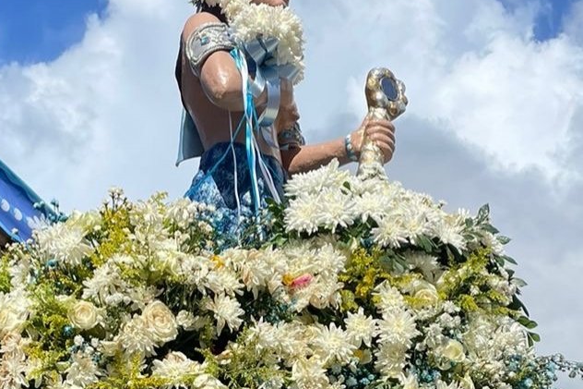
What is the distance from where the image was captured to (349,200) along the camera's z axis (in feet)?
9.91

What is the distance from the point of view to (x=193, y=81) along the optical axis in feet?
12.9

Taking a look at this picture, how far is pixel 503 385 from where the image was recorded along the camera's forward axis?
282 centimetres

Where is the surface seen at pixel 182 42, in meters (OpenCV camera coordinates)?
(-0.40, -0.56, 3.86)

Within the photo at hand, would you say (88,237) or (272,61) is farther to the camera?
(272,61)

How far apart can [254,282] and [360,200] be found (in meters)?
0.43

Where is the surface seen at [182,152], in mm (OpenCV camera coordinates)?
(-427, -162, 4095)

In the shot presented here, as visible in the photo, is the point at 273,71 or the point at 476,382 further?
the point at 273,71

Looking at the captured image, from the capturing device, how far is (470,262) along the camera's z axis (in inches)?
117

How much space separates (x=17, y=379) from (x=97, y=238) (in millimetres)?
466

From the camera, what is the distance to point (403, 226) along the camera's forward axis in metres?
2.94

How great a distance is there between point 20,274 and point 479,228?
1320mm

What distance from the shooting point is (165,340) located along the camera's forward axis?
2594 millimetres

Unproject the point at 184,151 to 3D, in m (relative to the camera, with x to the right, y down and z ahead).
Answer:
(-0.42, -0.17, 4.08)

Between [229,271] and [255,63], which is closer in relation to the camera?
[229,271]

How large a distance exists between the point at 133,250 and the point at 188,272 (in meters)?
0.17

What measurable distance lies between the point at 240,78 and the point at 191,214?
0.78 meters

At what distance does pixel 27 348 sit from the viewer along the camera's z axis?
2.67 m

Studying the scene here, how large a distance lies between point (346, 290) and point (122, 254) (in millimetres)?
613

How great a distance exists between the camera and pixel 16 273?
2.99 m

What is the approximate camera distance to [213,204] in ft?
11.9
